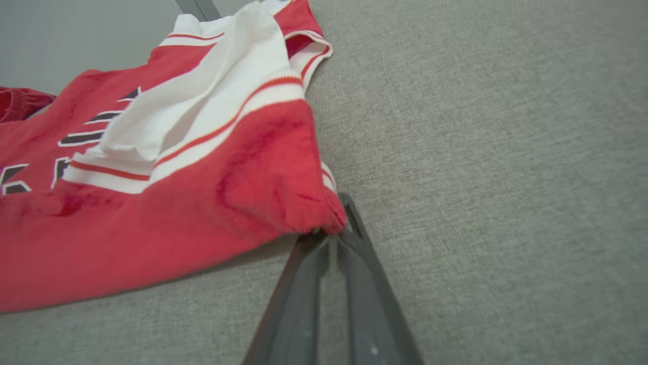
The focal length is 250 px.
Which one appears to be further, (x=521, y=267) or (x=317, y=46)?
(x=317, y=46)

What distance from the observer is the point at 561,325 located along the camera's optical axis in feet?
0.243

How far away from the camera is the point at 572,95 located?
0.110 m

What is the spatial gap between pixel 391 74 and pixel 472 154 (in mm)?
69

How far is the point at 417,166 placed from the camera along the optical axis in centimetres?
11.1

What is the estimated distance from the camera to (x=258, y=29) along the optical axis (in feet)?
0.494

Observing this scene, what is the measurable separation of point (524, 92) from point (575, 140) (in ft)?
0.106

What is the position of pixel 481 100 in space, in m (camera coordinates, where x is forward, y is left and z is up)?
(0.121, -0.077, 0.039)

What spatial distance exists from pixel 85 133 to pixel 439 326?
0.228m

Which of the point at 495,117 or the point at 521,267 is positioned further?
the point at 495,117

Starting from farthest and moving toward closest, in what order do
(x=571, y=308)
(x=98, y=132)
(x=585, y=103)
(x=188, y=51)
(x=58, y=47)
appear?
(x=58, y=47) → (x=188, y=51) → (x=98, y=132) → (x=585, y=103) → (x=571, y=308)

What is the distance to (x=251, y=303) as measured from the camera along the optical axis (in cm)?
10.0

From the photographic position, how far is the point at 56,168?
0.153 m

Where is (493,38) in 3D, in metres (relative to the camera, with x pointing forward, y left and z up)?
(0.142, -0.099, 0.083)

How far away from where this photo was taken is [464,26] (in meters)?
0.155

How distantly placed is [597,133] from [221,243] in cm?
16.2

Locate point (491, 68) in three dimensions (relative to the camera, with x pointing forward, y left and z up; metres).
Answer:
(0.131, -0.089, 0.060)

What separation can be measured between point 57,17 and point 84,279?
743 mm

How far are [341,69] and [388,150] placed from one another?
7.4 cm

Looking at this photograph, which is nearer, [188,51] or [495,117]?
[495,117]

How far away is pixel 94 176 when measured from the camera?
0.134m

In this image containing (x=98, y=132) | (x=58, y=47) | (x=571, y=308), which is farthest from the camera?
(x=58, y=47)

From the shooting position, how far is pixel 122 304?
11.5 cm
